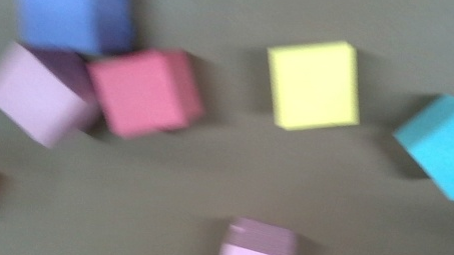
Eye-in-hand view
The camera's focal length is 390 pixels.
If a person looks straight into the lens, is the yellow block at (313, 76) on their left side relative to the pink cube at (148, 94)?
Yes.
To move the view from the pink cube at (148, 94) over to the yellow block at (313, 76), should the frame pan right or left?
Right.
